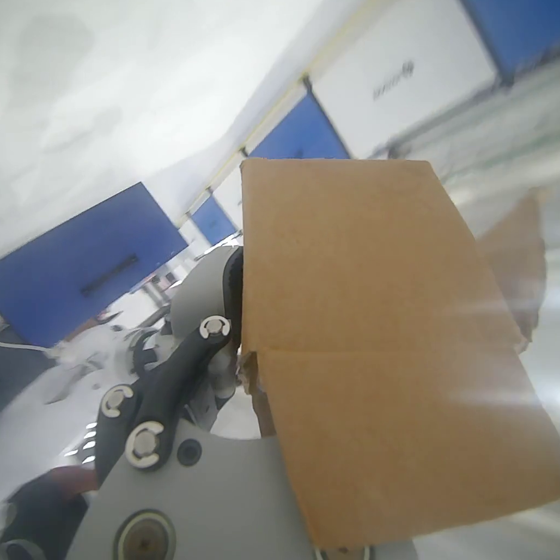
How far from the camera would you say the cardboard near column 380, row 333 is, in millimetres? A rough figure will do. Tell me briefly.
In camera coordinates, the cardboard near column 380, row 333 has a depth of 68 millimetres.
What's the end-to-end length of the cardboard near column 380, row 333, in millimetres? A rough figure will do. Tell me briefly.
The real-world length of the cardboard near column 380, row 333 comes to approximately 113 millimetres.
